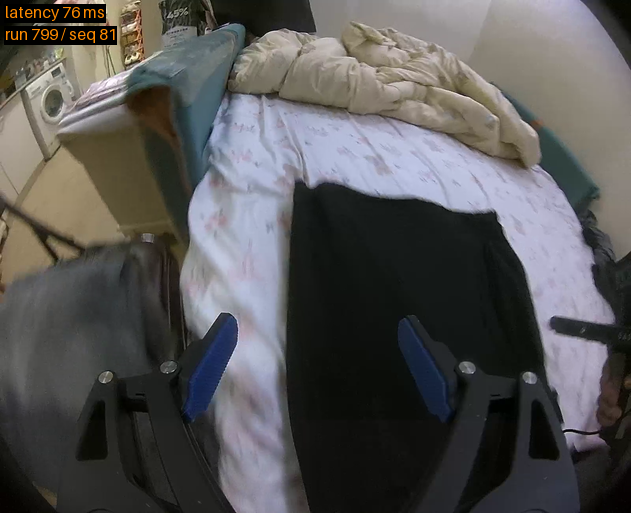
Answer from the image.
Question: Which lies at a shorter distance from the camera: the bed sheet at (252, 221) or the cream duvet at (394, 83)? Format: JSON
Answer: {"answer": "bed sheet"}

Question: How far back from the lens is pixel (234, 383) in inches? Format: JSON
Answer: {"answer_in": 8.1}

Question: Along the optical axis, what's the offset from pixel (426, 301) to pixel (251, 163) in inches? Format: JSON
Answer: {"answer_in": 2.9}

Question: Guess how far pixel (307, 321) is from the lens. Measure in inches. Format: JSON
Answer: {"answer_in": 9.8}

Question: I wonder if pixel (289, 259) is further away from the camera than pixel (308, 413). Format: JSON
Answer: {"answer": true}

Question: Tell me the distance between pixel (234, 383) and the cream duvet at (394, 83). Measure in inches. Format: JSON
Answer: {"answer_in": 31.6}

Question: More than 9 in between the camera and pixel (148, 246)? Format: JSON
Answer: {"answer": true}

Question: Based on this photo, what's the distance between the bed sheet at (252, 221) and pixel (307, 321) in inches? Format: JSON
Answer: {"answer_in": 6.1}

